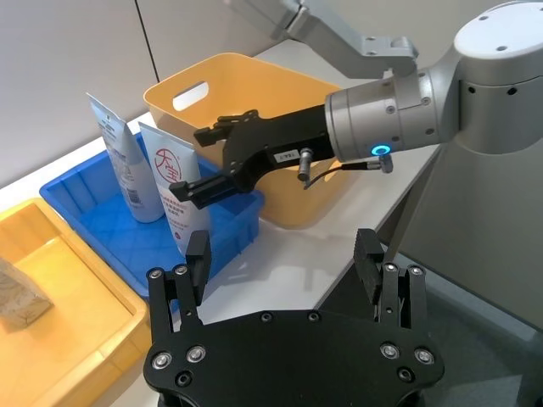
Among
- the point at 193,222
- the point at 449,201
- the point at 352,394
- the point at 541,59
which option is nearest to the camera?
the point at 352,394

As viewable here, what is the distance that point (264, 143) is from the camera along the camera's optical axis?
26.6 centimetres

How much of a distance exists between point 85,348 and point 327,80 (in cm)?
67.0

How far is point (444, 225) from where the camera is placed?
1023mm

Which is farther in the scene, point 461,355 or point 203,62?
point 461,355

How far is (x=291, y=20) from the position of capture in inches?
7.42

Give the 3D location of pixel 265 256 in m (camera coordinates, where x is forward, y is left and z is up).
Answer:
(0.420, 0.007, -0.066)

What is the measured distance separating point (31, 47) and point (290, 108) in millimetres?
378

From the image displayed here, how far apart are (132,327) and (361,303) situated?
106.5 centimetres

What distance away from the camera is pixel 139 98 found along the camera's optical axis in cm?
65.4

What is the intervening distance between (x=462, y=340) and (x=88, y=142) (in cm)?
126.3

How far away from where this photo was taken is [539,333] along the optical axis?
1.16 meters

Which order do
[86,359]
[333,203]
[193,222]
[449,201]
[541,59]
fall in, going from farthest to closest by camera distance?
[449,201] > [333,203] > [193,222] > [86,359] > [541,59]

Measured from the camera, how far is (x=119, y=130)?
1.108 ft

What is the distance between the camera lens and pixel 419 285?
0.468 ft

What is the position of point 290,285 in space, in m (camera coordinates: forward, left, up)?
(0.392, -0.024, -0.096)

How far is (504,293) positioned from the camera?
3.454 feet

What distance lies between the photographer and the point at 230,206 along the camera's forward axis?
1.461 feet

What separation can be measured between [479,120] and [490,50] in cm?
4.5

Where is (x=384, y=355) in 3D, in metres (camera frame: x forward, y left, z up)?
(0.104, -0.036, -0.048)

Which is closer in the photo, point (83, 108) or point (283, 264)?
point (283, 264)

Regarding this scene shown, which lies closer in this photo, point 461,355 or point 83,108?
point 83,108

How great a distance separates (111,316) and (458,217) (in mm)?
948
